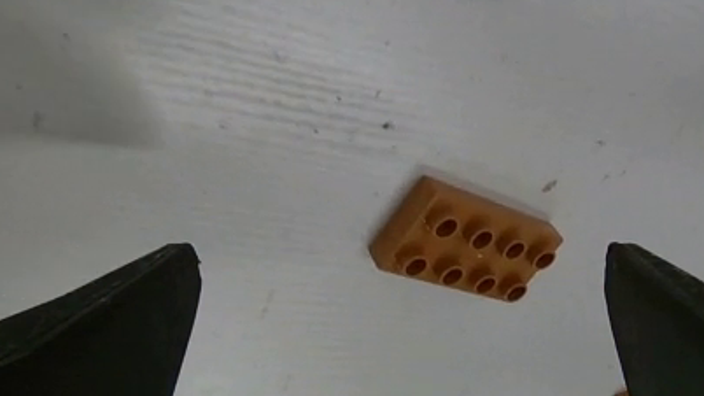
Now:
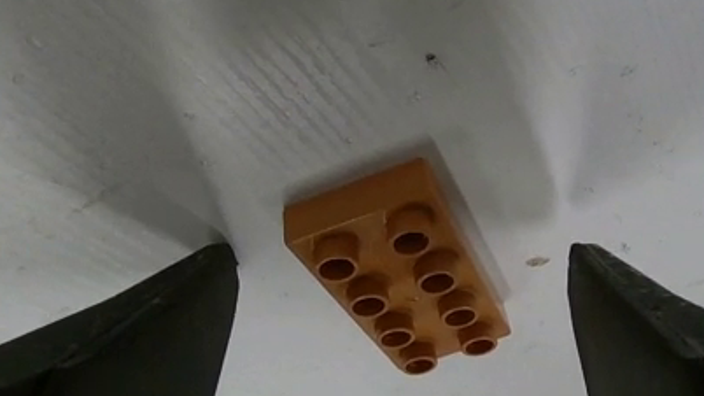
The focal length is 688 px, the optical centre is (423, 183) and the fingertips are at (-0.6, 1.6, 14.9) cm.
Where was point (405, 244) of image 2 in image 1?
[444, 230]
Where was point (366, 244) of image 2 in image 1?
[424, 243]
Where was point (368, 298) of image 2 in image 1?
[449, 271]
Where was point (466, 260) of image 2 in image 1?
[492, 215]
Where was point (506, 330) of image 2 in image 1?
[559, 239]
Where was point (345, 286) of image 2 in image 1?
[431, 272]
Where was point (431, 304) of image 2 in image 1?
[493, 252]
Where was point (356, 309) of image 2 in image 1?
[446, 281]
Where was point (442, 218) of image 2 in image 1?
[457, 203]
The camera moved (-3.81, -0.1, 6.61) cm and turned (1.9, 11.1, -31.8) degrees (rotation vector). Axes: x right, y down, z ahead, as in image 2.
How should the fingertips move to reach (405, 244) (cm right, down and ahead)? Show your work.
Match in image 1: (444, 230)
Lens distortion: small
Corrected for the turn = (444, 230) rotated by (-1.9, -11.1, 31.8) degrees = (281, 220)
Disparity in x = 281 − 405 = -124 px
Pixels from centre = 281 − 423 = -142 px
Depth = (focal length × move right − pixels from centre × move ahead) / disparity = (688 × (-3.81) − (-142) × 6.61) / (-124) = (-2621.28 − (-938.62)) / (-124) = -1682.66 / (-124) = 13.6 cm
Right of the camera = (x − centre x) × depth / focal length = (405 − 423) × 13.6 / 688 = -0.4 cm
Down from the camera = (y − centre y) × depth / focal length = (244 − 183) × 13.6 / 688 = 1.2 cm
Offset = (right, down, depth) − fingertips = (-0.4, 1.2, 13.6) − (-0.6, 1.6, 14.9) = (0.2, -0.4, -1.3) cm
Between the fingers? maybe
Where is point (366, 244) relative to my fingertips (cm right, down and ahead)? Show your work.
Match in image 1: (424, 243)
Lens distortion: small
Corrected for the turn = (424, 243) rotated by (-1.9, -11.1, 31.8) degrees = (256, 221)
Disparity in x = 256 − 366 = -110 px
Pixels from centre = 256 − 423 = -167 px
Depth = (focal length × move right − pixels from centre × move ahead) / disparity = (688 × (-3.81) − (-167) × 6.61) / (-110) = (-2621.28 − (-1103.87)) / (-110) = -1517.41 / (-110) = 13.8 cm
Right of the camera = (x − centre x) × depth / focal length = (366 − 423) × 13.8 / 688 = -1.1 cm
Down from the camera = (y − centre y) × depth / focal length = (244 − 183) × 13.8 / 688 = 1.2 cm
Offset = (right, down, depth) − fingertips = (-1.1, 1.2, 13.8) − (-0.6, 1.6, 14.9) = (-0.5, -0.4, -1.1) cm
Between the fingers? maybe
